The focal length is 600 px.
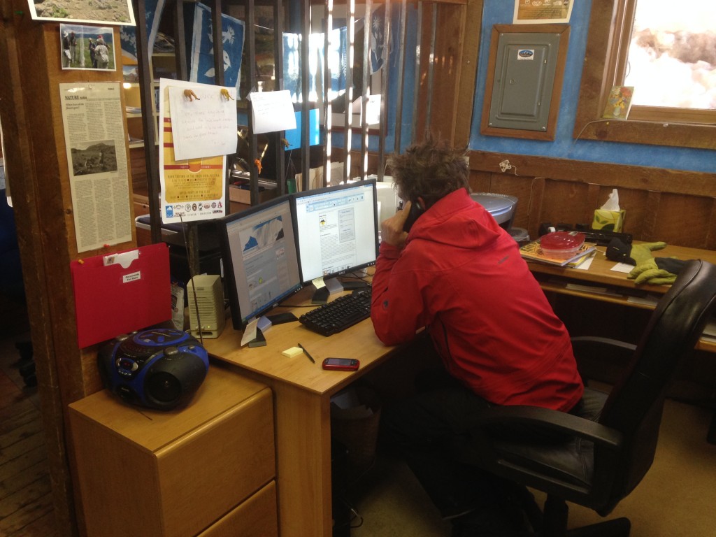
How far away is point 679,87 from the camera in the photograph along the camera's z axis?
104 inches

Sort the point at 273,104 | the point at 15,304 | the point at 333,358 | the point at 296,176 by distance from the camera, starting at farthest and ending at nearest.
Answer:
1. the point at 15,304
2. the point at 296,176
3. the point at 273,104
4. the point at 333,358

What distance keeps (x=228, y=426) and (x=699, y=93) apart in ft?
7.89

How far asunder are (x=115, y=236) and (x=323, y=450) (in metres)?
0.80

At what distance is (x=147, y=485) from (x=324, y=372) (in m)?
0.51

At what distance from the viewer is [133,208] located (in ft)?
5.36

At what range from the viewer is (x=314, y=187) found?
8.48 ft

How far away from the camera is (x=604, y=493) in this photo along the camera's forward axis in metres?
1.48

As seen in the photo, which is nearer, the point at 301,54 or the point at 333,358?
the point at 333,358

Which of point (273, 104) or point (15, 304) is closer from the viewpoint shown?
point (273, 104)

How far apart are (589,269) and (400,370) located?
86 centimetres

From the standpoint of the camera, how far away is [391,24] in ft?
9.72

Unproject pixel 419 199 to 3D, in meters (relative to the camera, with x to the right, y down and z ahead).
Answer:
(0.19, -0.21, 1.87)

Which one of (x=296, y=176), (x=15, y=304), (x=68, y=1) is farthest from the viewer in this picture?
(x=15, y=304)

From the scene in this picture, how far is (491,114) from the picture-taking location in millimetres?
2912

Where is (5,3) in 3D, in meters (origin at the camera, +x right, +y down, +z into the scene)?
(-0.80, -0.60, 1.37)

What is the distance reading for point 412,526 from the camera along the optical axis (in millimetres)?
2041

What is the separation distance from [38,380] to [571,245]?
1970mm

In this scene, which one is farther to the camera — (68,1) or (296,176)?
(296,176)

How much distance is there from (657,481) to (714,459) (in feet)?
1.08

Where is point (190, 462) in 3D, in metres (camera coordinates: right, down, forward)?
(-0.40, 0.46, 1.43)

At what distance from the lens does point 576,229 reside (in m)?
2.75

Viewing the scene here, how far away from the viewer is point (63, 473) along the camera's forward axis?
5.74 feet
